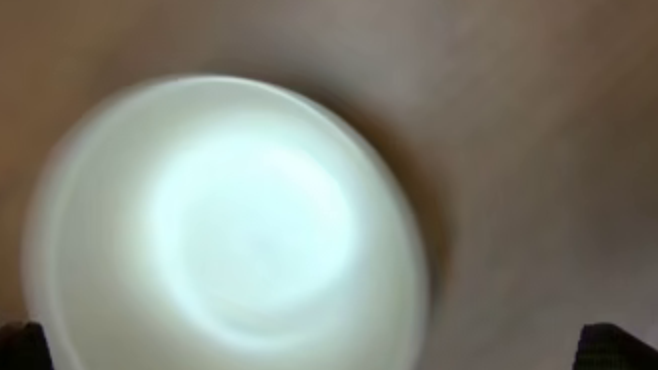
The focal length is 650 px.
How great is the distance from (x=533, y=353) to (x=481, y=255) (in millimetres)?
51

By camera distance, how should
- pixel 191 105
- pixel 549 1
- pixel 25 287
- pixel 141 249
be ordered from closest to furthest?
1. pixel 549 1
2. pixel 191 105
3. pixel 141 249
4. pixel 25 287

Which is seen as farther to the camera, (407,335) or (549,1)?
(407,335)

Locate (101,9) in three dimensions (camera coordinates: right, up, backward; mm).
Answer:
(-123, 95, -338)

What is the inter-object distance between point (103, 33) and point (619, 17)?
0.256 meters

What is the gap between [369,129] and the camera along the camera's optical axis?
1.035 feet

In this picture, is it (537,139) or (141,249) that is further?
(141,249)

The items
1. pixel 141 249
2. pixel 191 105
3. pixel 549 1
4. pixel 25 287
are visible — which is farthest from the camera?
pixel 25 287

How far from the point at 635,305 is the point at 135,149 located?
241 mm

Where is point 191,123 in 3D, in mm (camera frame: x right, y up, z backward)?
(-68, 31, -317)

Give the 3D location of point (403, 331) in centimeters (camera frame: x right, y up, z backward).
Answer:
(3.5, -6.9, -32.0)

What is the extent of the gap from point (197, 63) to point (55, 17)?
3.50 inches

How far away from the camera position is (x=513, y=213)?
0.307 m

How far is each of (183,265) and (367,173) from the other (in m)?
0.110

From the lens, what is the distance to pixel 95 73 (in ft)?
1.128

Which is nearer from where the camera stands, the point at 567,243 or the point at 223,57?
the point at 567,243

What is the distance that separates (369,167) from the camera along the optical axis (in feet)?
1.040

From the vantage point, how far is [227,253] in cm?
34.0

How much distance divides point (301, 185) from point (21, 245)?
0.172 metres

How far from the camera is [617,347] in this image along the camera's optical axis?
85mm

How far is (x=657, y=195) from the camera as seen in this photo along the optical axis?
0.292m

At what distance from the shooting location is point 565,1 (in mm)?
288

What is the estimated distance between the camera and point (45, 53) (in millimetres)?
349
